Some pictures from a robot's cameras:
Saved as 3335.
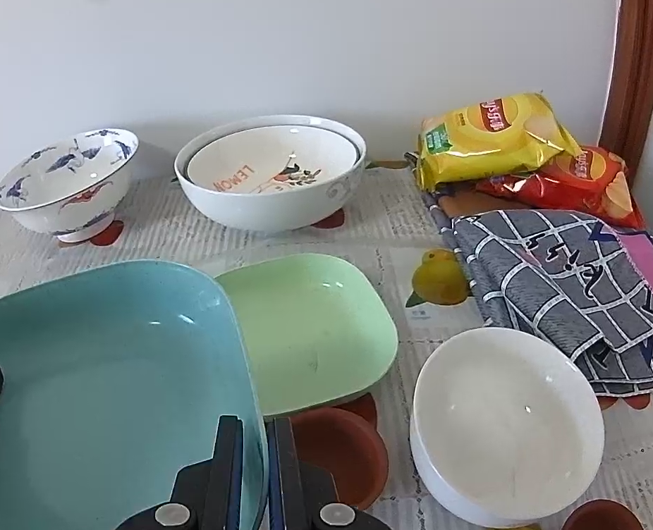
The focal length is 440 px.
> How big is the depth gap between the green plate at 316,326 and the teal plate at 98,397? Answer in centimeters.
19.3cm farther.
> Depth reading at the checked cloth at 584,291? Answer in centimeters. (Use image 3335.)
The camera is 33.4cm from the checked cloth at 584,291.
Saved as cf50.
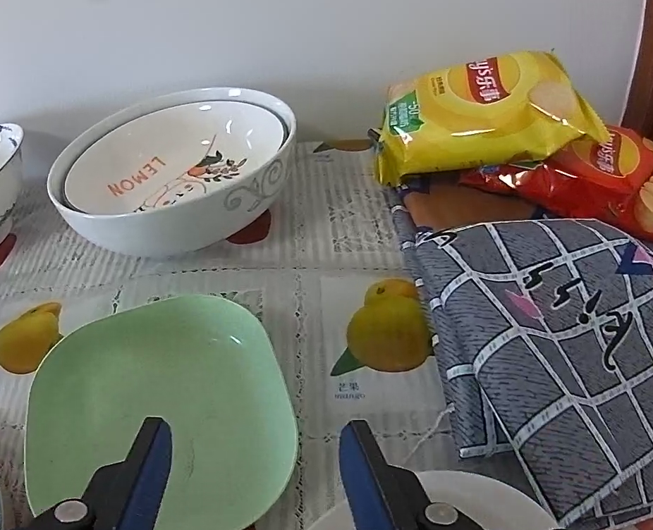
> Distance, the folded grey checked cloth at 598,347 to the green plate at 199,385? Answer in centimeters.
Looks like 23.8cm.
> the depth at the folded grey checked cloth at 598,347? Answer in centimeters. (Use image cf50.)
I'd say 21.8cm.
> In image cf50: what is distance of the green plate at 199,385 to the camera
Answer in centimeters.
Approximately 23.5cm.
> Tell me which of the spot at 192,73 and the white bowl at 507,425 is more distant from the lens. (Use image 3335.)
The spot at 192,73 is farther.
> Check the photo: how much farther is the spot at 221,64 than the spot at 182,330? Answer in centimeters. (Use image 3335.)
Just about 32.0cm.
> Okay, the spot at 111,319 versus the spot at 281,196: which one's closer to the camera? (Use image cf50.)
It looks like the spot at 111,319 is nearer.
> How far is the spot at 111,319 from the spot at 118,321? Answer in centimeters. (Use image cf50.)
approx 0.4cm
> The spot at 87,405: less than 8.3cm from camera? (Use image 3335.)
No
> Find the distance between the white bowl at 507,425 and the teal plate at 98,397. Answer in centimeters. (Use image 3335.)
Somewhere around 24.6cm.
